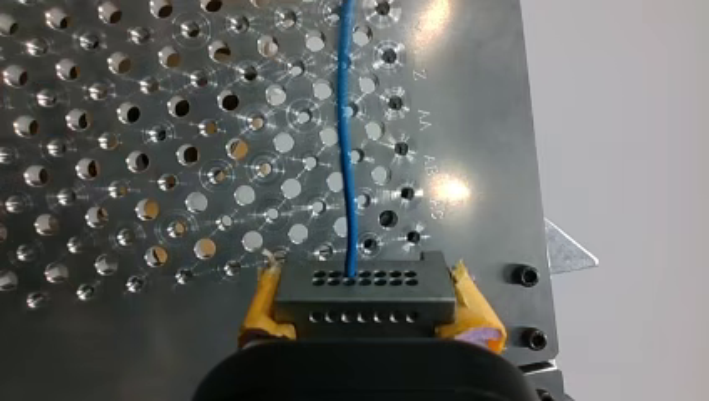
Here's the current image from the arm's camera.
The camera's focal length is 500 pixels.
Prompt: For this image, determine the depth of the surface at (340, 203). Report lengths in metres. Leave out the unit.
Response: 0.219

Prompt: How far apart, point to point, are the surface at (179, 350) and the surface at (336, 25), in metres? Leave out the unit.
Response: 0.153

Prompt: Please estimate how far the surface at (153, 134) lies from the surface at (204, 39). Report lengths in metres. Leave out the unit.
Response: 0.045

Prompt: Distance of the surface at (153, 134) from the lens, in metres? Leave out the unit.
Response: 0.208

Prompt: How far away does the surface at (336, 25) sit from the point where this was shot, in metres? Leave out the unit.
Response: 0.213

